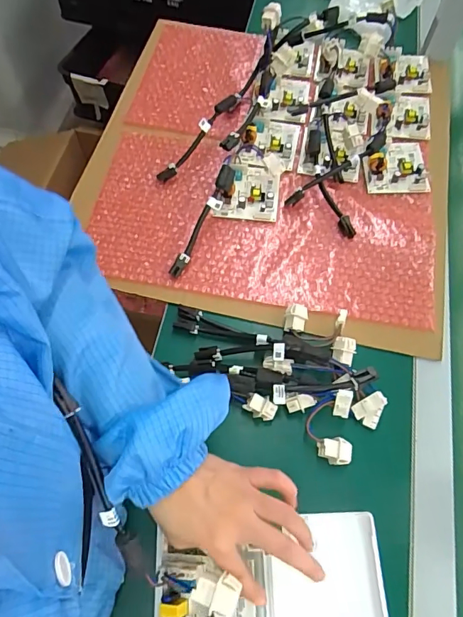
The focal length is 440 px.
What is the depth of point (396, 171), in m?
0.60
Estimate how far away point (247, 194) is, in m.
0.57
